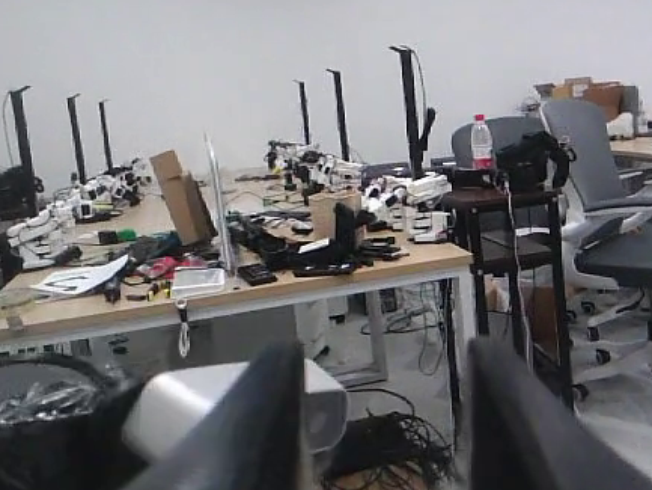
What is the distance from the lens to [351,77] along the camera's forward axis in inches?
177.71

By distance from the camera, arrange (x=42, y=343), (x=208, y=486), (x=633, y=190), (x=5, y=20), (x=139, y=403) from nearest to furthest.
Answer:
(x=208, y=486) < (x=139, y=403) < (x=42, y=343) < (x=633, y=190) < (x=5, y=20)

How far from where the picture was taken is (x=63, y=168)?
14.375 feet

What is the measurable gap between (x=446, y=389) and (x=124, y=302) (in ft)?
4.841

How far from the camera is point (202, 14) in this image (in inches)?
170.89

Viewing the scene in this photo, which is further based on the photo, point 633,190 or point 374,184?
point 633,190

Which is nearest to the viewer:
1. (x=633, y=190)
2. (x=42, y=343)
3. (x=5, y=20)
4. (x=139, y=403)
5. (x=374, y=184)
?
(x=139, y=403)

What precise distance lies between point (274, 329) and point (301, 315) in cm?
13.0

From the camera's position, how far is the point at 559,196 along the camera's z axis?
2.106 m

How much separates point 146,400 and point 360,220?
1.802 m

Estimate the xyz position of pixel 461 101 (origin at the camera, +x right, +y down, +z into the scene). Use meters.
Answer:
(0.869, -0.919, 4.642)

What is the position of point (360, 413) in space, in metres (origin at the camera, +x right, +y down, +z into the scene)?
(0.130, 0.615, 2.761)

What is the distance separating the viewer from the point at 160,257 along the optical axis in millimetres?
2141

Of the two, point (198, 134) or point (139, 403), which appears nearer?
point (139, 403)

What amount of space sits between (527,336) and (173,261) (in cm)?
120.9

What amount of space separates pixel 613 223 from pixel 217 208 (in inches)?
58.47

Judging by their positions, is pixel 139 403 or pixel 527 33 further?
pixel 527 33

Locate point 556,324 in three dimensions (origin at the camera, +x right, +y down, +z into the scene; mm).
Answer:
(738, 256, 2343)

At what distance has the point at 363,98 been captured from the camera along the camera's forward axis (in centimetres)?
455.0

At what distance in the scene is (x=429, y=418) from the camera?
2.655 meters

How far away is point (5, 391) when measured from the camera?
246 mm

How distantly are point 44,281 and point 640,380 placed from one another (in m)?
2.057

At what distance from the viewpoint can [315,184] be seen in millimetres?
3256
